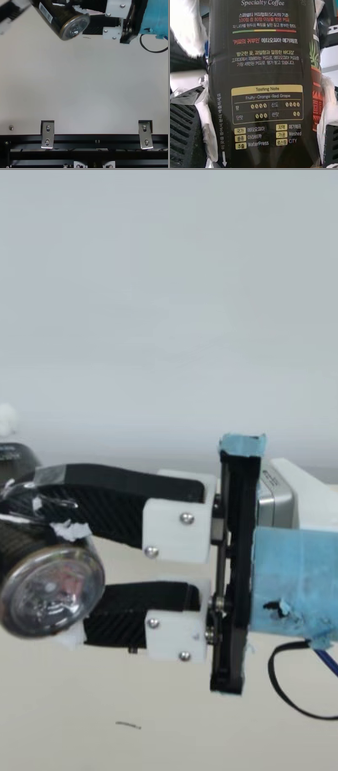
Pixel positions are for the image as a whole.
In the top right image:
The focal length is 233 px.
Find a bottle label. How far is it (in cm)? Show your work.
Location: (265, 67)
Edges: (208, 66), (319, 63)
Span in pixels = √((319 - 208)² + (66 - 63)²) = 111 px
Physical span ≈ 5.0 cm
Distance = focal length · physical span / span in pixels = 233 · 5.0 / 111 = 10.5 cm
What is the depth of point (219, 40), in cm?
10.1
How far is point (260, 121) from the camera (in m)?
0.096
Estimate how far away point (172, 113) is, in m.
0.092
